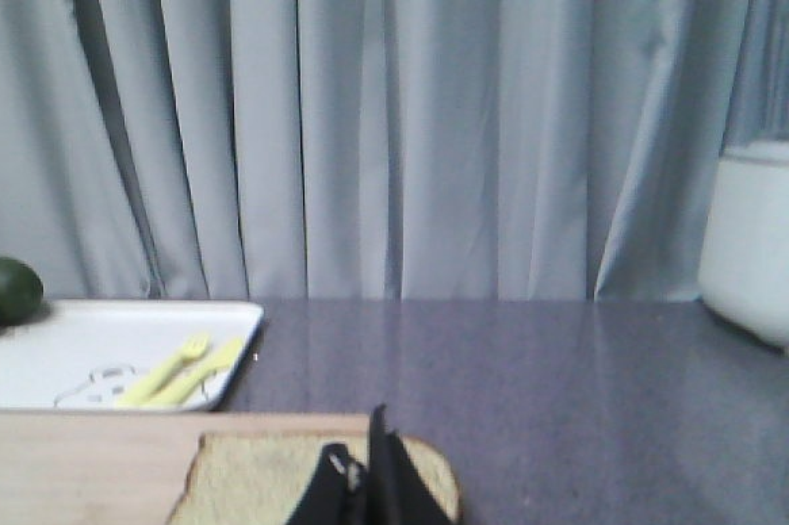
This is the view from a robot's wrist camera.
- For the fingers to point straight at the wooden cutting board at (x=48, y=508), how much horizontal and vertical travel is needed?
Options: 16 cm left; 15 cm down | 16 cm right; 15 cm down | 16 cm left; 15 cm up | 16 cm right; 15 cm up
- 16 cm left; 15 cm down
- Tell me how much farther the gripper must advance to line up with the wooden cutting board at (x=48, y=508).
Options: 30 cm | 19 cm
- 19 cm
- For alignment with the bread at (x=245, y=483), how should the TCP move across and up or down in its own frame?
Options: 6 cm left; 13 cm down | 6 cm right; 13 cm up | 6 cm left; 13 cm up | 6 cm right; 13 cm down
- 6 cm left; 13 cm down
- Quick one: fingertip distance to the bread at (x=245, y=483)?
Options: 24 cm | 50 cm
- 24 cm
